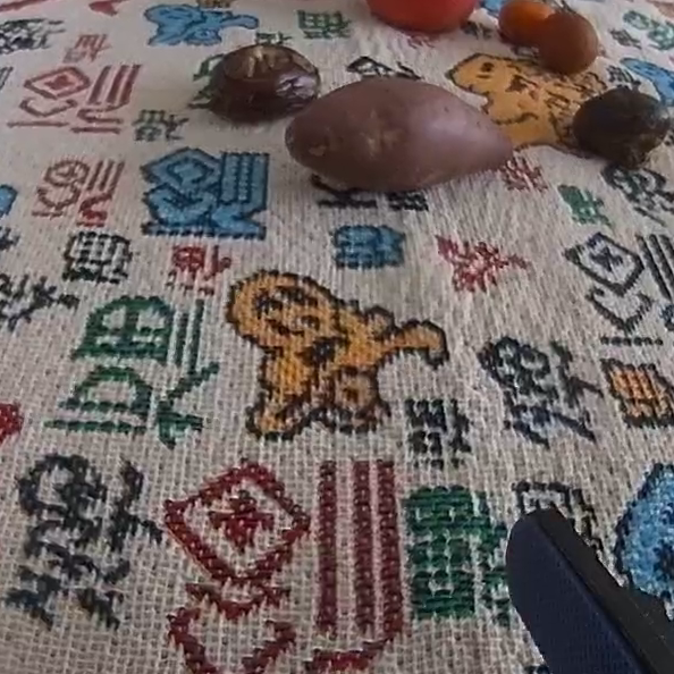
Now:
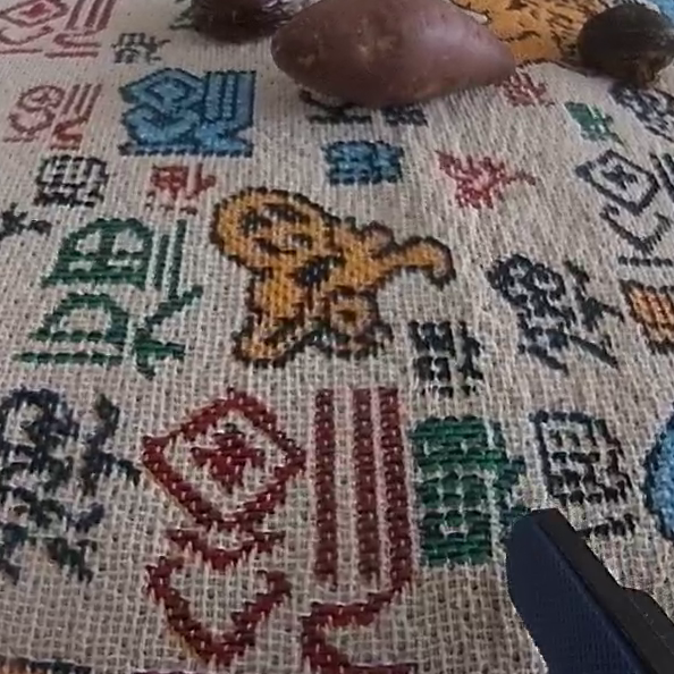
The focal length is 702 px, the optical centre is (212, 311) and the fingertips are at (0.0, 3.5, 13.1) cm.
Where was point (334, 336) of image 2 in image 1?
[337, 412]
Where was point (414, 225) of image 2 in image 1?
[413, 309]
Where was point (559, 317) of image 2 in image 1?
[543, 395]
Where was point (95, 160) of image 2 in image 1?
[119, 238]
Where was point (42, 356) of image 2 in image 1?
[72, 424]
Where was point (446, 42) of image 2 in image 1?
[448, 133]
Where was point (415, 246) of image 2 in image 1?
[413, 329]
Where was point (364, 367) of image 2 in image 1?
[364, 441]
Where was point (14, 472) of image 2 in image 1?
[47, 529]
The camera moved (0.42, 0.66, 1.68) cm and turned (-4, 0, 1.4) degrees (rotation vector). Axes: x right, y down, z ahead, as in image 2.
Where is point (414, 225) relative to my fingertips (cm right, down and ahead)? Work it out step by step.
Match in image 1: (413, 309)
Lens distortion: too large to triangulate
Estimated depth ≈ 17.5 cm
Right of the camera ≈ 5.2 cm
Down from the camera ≈ -2.2 cm
From the fingertips = (right, down, depth) - fingertips = (5.2, -2.2, 17.5) - (0.0, 3.5, 13.1) = (5.2, -5.7, 4.4) cm
Between the fingers? no
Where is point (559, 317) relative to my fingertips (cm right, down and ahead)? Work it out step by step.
Match in image 1: (543, 395)
Lens distortion: too large to triangulate
Estimated depth ≈ 15.5 cm
Right of the camera ≈ 8.4 cm
Down from the camera ≈ 0.2 cm
From the fingertips = (right, down, depth) - fingertips = (8.4, 0.2, 15.5) - (0.0, 3.5, 13.1) = (8.4, -3.3, 2.4) cm
Between the fingers? no
